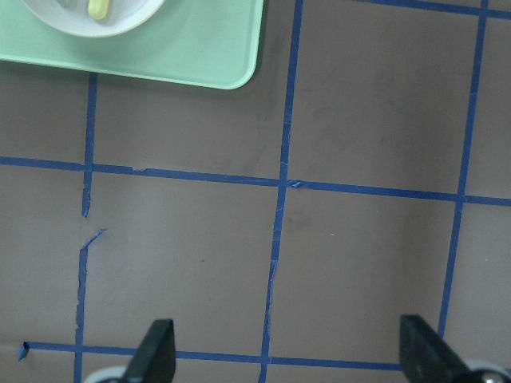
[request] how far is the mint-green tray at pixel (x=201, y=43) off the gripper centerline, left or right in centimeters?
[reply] Probably 8.2 cm to the left.
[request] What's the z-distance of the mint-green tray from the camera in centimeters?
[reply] Maybe 44.9 cm.
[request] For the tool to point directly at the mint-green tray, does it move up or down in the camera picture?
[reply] Go up.
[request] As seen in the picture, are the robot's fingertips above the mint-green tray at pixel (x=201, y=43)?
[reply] No.
